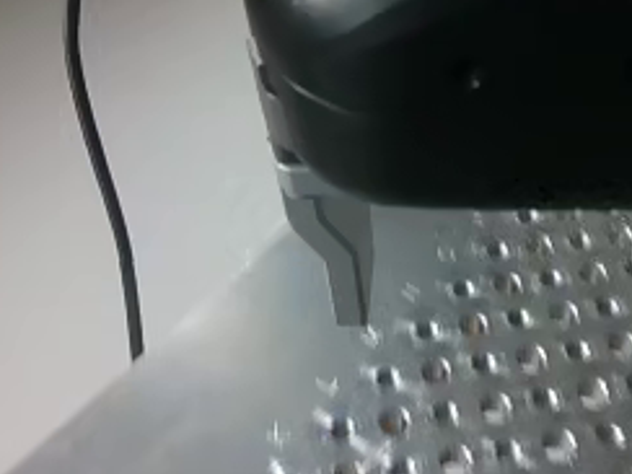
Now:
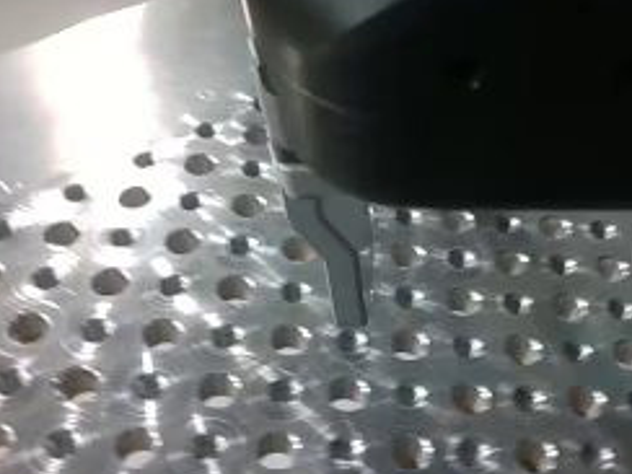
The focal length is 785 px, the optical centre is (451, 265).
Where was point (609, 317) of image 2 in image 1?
out of view
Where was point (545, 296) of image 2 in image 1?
out of view
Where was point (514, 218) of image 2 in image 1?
out of view
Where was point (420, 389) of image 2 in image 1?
out of view
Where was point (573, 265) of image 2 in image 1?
out of view
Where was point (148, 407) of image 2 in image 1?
out of view
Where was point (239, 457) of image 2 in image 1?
out of view
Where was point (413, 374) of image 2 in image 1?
out of view
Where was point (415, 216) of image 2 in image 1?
out of view
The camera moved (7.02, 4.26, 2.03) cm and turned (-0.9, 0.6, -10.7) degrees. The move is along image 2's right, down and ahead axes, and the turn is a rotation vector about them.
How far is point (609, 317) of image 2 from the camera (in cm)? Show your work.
Match in image 1: out of view, so can't triangulate
Depth by eye ≈ 20.6 cm
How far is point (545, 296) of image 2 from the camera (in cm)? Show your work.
Match in image 1: out of view, so can't triangulate
Depth by eye ≈ 20.7 cm
